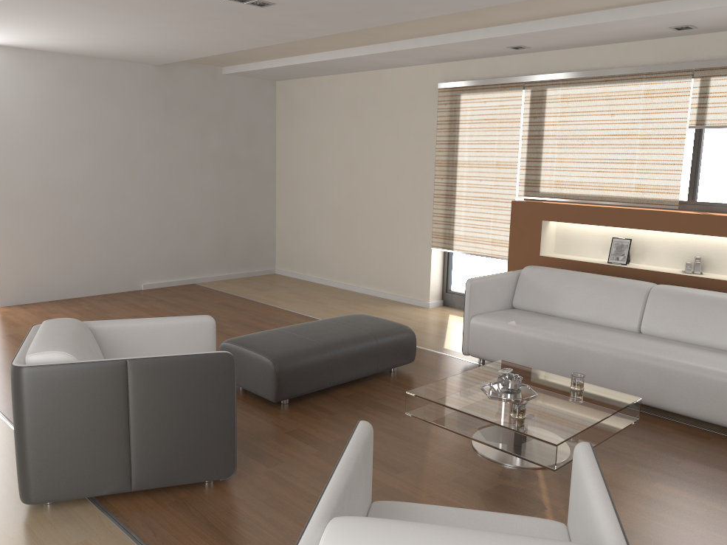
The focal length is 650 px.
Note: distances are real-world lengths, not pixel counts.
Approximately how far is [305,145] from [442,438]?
5.28m

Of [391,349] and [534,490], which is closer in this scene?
[534,490]

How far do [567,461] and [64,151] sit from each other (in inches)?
231

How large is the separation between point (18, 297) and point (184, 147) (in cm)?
244

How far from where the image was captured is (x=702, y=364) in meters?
3.87

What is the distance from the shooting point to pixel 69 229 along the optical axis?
689 cm

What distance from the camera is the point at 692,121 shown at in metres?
4.90

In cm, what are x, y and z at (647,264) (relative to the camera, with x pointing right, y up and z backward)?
(236, 7, -541)

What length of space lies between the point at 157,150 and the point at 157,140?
107 millimetres

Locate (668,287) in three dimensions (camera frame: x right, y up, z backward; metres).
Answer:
(2.15, -0.10, -4.60)

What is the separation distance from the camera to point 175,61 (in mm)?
6945

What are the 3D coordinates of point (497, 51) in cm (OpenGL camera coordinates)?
(119, 195, -578)

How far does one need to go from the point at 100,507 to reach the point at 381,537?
190cm

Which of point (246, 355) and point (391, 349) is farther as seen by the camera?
point (391, 349)

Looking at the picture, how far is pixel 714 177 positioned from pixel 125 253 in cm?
587

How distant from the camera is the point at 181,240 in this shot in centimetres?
780

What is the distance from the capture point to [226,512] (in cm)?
284

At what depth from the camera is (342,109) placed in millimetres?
7616

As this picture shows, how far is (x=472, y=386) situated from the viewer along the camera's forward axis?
3.63 metres

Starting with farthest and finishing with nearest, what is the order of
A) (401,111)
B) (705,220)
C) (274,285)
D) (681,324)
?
1. (274,285)
2. (401,111)
3. (705,220)
4. (681,324)

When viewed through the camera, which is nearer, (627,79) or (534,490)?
(534,490)

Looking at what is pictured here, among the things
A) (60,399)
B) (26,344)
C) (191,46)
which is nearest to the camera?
(60,399)

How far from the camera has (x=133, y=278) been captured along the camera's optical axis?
7.46 m
